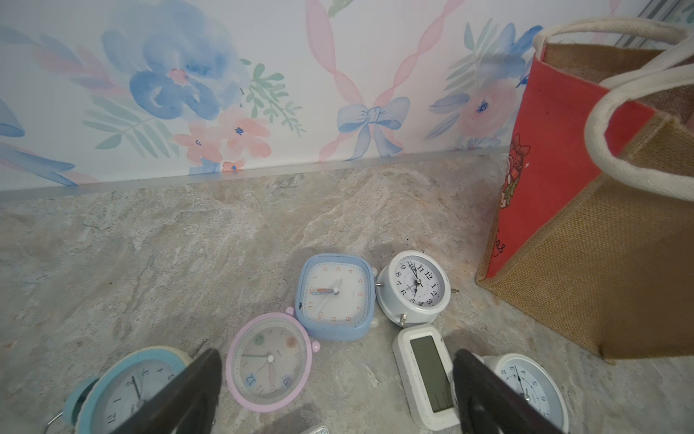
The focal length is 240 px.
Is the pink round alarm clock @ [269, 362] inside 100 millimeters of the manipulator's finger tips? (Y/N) N
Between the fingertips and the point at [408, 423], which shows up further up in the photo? The fingertips
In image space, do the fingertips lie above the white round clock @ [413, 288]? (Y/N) N
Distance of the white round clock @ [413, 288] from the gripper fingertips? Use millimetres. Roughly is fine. Approximately 229 millimeters
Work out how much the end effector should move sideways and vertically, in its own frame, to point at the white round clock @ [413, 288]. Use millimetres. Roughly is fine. 89 millimeters right / 120 millimeters down
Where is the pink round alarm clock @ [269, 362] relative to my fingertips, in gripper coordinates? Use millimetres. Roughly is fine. 74 millimeters left / 144 millimeters down / 97 millimeters forward
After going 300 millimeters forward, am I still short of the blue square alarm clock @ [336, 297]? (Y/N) N
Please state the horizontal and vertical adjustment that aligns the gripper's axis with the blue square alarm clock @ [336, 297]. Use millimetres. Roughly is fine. 6 millimeters left / 114 millimeters down
